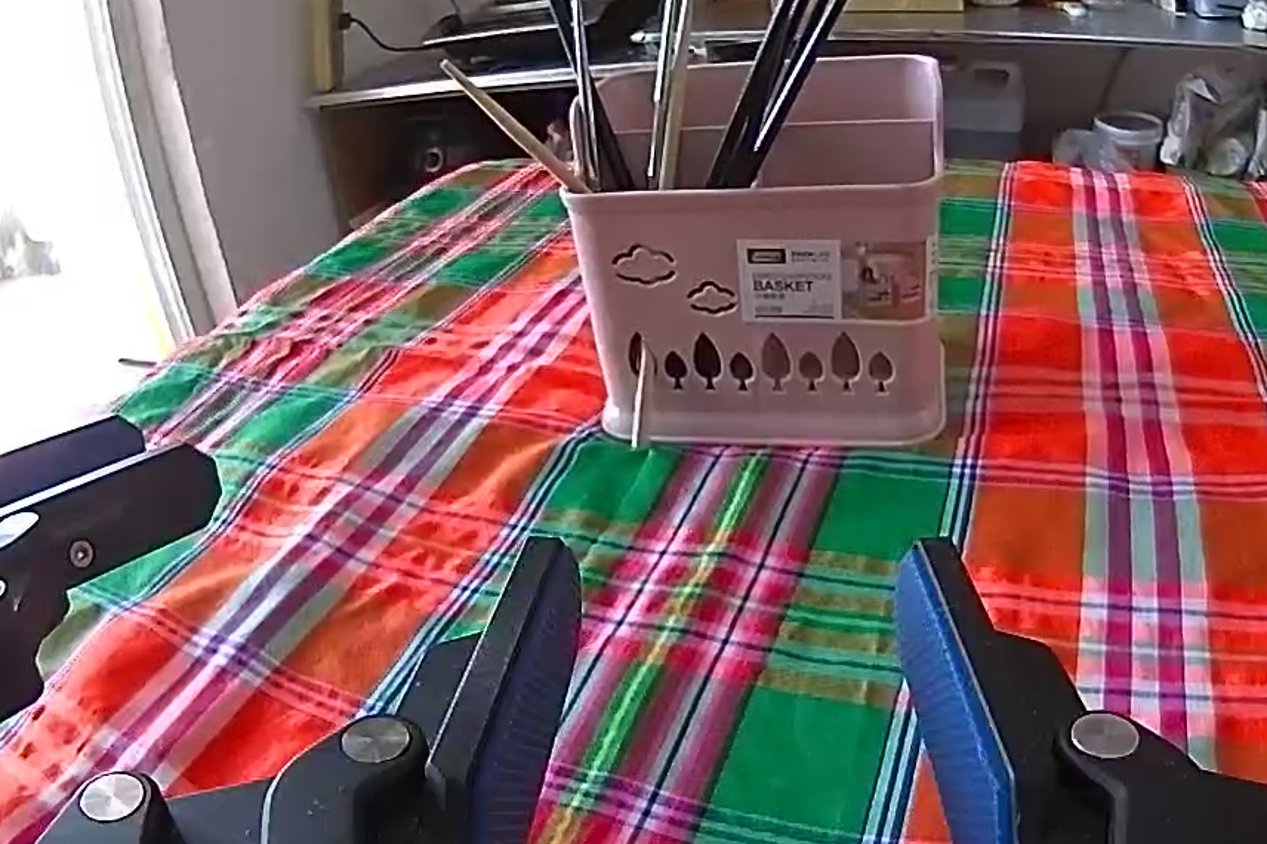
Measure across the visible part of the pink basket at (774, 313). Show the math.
Physical size ~ 13.8 cm
Opposite edges: (578, 252), (933, 250)
Size in pixels = sqrt((933 - 578)**2 + (252 - 250)**2) = 355 px
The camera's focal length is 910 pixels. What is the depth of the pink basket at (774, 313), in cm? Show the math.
Depth = focal length * physical size / size in pixels = 910 * 13.8 / 355 = 35.4 cm
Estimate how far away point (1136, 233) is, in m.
0.539
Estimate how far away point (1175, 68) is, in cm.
144.9
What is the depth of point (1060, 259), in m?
0.510
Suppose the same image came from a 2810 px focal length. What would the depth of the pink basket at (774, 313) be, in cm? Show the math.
Depth = focal length * physical size / size in pixels = 2810 * 13.8 / 355 = 109.2 cm
